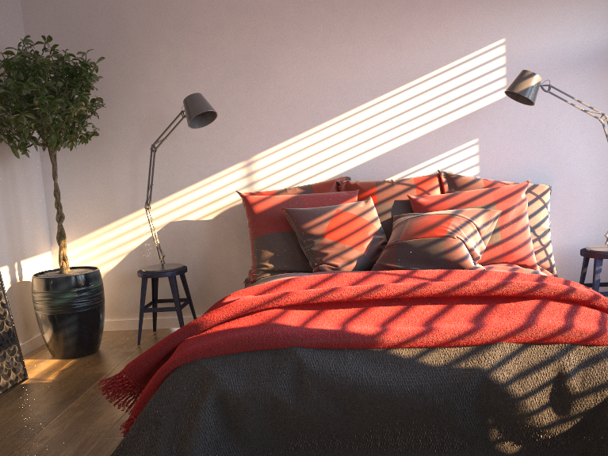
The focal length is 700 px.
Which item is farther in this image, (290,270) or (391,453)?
(290,270)

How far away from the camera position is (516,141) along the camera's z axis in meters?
4.71

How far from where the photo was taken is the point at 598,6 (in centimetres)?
455

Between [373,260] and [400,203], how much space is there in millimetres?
563

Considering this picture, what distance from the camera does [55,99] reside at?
13.6ft

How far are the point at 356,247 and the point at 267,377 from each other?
1498 mm

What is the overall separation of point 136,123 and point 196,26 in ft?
2.60

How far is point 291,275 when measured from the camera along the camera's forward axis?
3928 millimetres

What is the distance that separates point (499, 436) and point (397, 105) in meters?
2.71

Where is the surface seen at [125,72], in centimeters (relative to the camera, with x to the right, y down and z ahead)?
(-124, -108, 495)

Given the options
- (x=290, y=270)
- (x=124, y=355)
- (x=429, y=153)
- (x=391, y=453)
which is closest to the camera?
(x=391, y=453)

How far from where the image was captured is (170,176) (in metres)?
5.01

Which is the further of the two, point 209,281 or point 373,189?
point 209,281

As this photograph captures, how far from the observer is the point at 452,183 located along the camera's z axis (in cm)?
454

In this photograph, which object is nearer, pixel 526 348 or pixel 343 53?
pixel 526 348

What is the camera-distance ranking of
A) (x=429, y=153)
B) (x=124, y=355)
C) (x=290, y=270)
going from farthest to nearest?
(x=429, y=153) > (x=124, y=355) > (x=290, y=270)

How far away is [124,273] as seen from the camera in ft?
16.8

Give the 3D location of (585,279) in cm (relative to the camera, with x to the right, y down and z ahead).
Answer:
(194, 35, 477)

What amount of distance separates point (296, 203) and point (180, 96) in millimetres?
1240

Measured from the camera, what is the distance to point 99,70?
16.3 ft

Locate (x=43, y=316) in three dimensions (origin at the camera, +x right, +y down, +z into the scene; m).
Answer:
(-1.63, 0.56, 4.43)

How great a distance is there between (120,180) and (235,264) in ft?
3.33

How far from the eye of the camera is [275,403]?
104 inches
